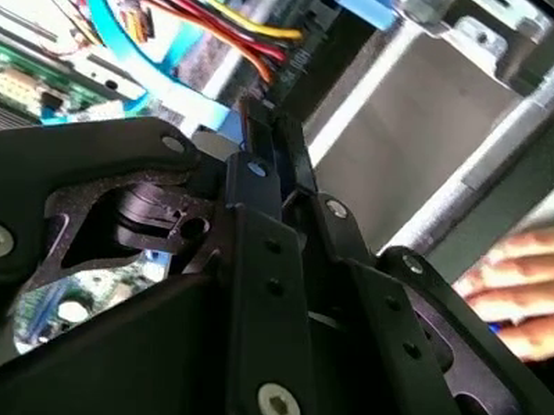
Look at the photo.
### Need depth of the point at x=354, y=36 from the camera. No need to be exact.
About 16 centimetres

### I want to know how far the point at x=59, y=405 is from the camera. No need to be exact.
About 6 centimetres

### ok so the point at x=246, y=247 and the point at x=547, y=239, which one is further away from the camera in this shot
The point at x=547, y=239

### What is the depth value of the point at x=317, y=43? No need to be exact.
About 15 centimetres

